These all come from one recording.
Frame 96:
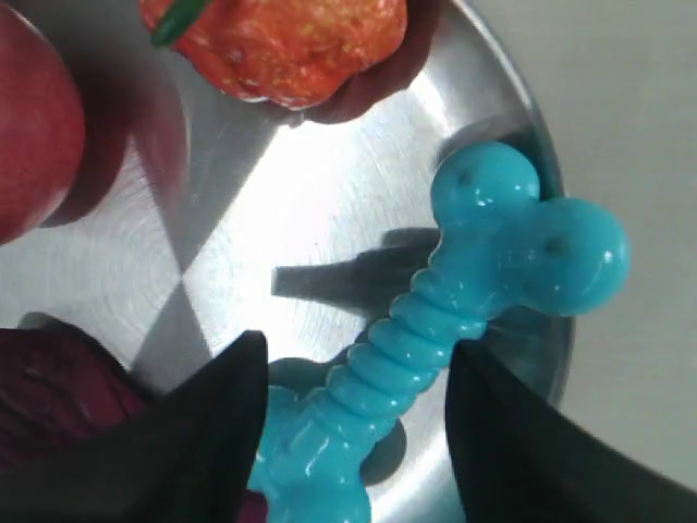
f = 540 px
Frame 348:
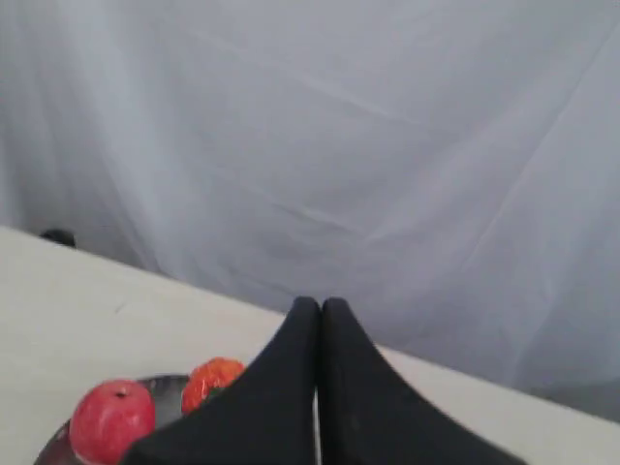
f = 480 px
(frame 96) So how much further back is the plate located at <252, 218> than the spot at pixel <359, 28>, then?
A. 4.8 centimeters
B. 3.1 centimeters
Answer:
A.
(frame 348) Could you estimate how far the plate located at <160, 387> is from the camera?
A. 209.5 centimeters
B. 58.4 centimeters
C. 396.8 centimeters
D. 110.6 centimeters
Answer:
B.
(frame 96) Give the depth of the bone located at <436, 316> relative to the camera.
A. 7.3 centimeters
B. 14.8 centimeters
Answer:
B.
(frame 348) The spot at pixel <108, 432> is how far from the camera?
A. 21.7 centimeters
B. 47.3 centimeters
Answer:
B.
